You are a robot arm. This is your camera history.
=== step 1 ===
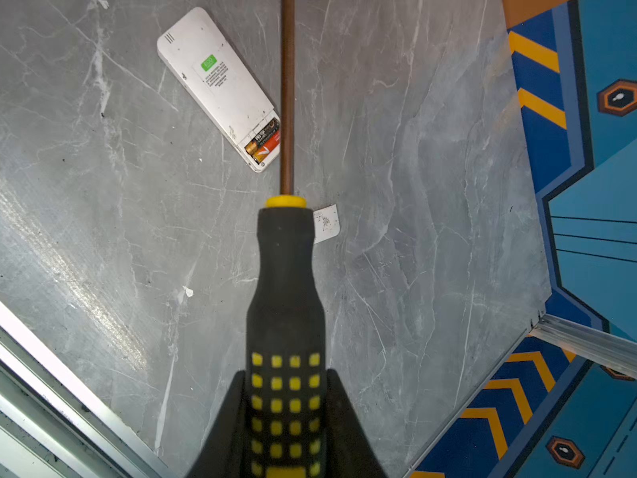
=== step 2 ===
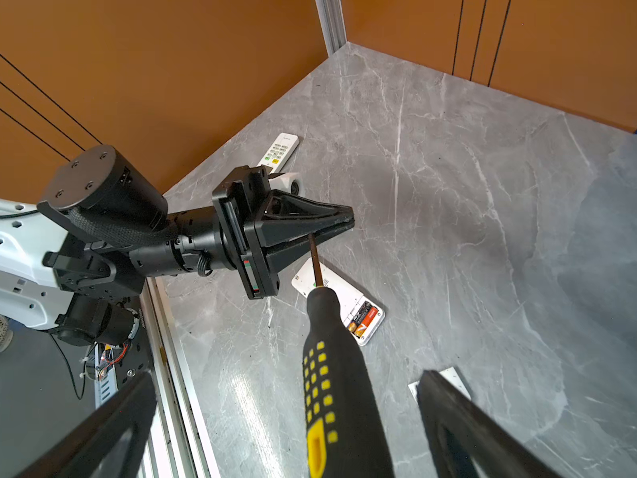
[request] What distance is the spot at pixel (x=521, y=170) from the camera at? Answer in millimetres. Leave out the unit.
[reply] 433
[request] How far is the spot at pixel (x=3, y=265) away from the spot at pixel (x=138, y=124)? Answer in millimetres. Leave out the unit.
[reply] 462
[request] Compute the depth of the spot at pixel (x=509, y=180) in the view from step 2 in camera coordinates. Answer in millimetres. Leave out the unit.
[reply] 430
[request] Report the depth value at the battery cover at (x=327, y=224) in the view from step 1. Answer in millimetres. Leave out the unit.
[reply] 326
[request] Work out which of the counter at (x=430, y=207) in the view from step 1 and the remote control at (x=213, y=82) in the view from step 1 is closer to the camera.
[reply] remote control
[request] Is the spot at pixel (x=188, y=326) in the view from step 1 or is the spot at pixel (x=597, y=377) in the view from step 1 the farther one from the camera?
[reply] spot at pixel (x=597, y=377) in the view from step 1
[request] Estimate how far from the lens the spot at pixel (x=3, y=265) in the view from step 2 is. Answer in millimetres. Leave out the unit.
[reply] 200
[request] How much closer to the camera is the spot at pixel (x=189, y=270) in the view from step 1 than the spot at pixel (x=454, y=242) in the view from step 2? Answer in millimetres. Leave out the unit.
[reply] 143
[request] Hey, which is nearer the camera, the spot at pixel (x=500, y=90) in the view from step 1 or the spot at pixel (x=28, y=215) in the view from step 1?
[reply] spot at pixel (x=28, y=215) in the view from step 1
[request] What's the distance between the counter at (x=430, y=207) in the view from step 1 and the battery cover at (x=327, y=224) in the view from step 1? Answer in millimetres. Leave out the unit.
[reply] 185
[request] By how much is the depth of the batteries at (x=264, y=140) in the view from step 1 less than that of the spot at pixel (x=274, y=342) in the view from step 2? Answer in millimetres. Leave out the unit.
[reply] 139
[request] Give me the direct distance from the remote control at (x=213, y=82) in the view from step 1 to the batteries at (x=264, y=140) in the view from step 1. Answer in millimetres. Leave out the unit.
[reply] 67
